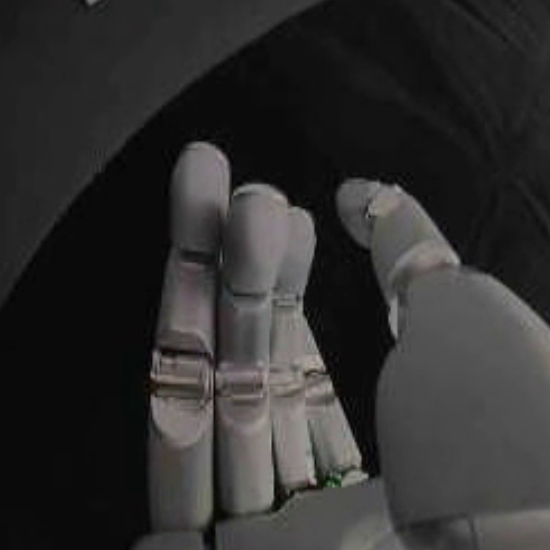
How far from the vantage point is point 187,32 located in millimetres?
208

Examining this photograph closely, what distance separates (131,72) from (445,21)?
127.7 centimetres

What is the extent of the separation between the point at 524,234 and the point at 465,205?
0.301m

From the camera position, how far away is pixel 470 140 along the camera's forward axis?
2.799ft

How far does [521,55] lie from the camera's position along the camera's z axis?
102.0 centimetres

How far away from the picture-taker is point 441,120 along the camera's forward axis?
33.26 inches

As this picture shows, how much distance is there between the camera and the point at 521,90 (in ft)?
3.173

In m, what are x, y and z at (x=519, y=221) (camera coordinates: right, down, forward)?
(0.858, -0.179, 0.839)

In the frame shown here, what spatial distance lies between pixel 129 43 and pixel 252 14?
0.392ft

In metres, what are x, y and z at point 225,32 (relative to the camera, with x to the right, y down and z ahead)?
(-0.052, -0.165, 0.238)

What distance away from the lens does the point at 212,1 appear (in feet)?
0.663

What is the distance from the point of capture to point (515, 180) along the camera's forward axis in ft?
2.837

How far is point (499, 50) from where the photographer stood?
38.84 inches

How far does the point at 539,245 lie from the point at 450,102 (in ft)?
1.848

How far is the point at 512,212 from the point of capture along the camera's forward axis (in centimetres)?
83.7

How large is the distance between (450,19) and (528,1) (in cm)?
100.4

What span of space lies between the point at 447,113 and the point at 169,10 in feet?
3.197

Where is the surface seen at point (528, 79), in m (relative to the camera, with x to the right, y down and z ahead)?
(1.134, -0.808, 0.994)
